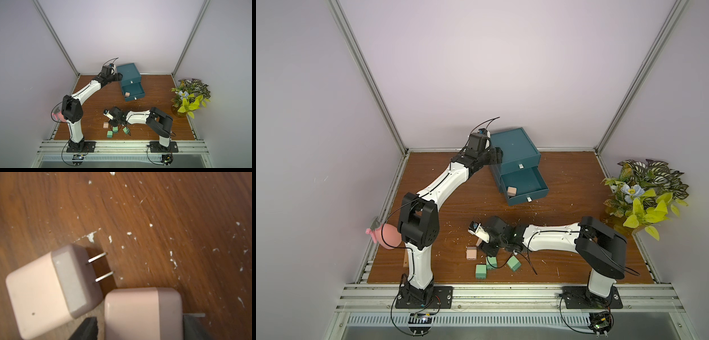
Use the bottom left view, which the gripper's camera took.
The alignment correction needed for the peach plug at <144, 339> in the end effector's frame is 0.3 cm right and 0.0 cm down.
